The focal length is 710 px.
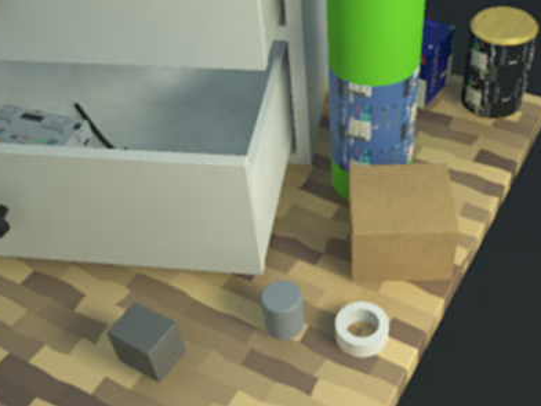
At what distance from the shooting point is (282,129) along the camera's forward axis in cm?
75.9

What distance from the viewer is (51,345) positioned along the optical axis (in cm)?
67.0

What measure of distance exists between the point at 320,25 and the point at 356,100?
0.192m

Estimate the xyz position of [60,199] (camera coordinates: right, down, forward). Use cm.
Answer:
(-19.1, -0.3, 65.6)

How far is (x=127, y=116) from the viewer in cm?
88.0

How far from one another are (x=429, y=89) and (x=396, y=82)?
8.75 inches

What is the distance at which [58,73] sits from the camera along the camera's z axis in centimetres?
88.5

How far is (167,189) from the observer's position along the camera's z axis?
2.041ft

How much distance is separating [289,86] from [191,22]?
187mm

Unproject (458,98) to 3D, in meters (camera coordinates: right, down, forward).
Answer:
(0.235, -0.130, 0.880)

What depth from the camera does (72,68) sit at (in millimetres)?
875

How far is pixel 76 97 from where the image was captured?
907 mm

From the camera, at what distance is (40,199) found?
0.661 meters

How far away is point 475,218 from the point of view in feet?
2.412

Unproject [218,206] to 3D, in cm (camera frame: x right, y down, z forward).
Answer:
(-4.5, 0.3, 62.6)
